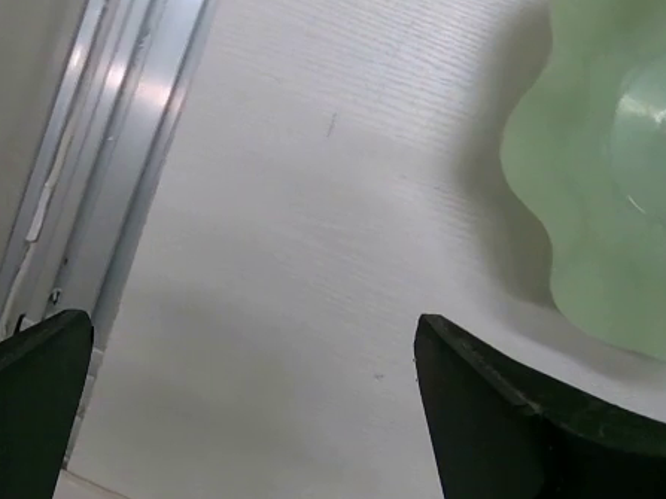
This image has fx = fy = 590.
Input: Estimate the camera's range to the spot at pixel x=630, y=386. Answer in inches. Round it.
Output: 13 in
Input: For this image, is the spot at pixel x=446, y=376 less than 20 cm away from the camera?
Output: yes
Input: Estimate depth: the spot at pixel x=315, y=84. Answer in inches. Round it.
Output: 12 in
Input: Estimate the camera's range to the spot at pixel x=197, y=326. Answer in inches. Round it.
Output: 13 in
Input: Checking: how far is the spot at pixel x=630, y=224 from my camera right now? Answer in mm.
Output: 314 mm
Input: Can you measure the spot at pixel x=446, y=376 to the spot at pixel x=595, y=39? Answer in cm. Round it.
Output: 22 cm
